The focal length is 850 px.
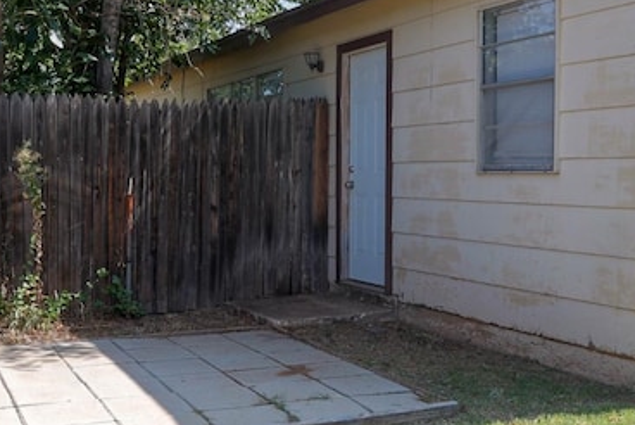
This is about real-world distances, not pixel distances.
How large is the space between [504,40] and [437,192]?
1.37m

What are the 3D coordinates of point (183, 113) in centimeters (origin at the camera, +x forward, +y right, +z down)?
(784, -123, -91)

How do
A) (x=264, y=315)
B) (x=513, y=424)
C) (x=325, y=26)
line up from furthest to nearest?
1. (x=325, y=26)
2. (x=264, y=315)
3. (x=513, y=424)

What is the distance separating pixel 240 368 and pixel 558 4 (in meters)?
3.27

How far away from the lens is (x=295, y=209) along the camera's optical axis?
8420 mm

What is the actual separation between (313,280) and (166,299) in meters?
1.52

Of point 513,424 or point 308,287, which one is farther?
point 308,287

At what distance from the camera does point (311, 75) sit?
897 centimetres

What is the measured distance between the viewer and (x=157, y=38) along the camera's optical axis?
1008 cm

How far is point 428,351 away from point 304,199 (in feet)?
8.45

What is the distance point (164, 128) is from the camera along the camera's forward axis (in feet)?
25.4

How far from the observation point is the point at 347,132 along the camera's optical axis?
8406 mm

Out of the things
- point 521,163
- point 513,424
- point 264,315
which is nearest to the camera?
point 513,424

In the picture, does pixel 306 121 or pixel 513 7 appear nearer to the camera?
pixel 513 7

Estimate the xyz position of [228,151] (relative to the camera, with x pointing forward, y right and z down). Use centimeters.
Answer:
(807, -84, -58)

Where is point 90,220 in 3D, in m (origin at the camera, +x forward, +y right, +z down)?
(7.41, -1.98, 0.07)

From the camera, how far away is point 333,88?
8.56 m

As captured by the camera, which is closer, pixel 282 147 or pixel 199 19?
pixel 282 147

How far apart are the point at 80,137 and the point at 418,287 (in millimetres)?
3190

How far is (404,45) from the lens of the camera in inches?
293

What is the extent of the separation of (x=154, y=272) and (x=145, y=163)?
99 centimetres

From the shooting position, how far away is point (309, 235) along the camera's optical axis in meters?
8.48

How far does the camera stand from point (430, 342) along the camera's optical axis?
6.72 metres
